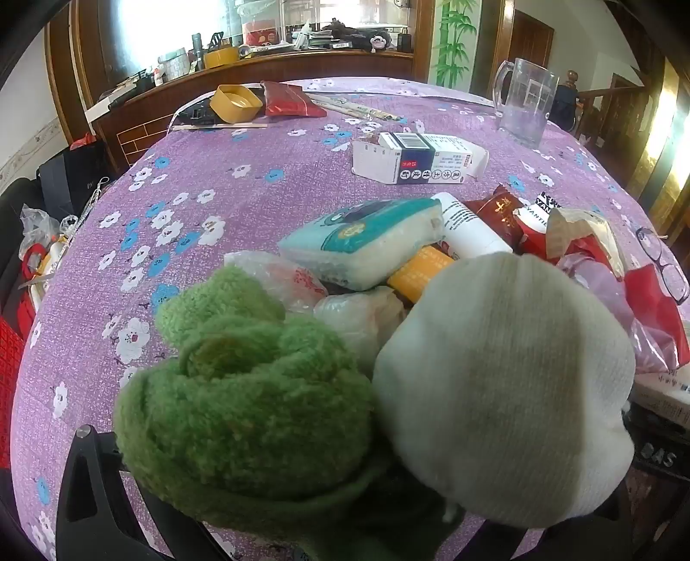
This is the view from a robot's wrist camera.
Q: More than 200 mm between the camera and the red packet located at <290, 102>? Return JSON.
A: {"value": true}
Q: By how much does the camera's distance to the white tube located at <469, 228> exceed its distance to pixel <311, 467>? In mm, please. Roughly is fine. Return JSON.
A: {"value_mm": 88}
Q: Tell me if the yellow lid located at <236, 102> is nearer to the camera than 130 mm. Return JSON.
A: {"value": false}
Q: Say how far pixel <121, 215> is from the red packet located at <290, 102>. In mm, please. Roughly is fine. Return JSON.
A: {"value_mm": 261}
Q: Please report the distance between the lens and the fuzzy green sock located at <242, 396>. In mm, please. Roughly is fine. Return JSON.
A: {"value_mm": 46}
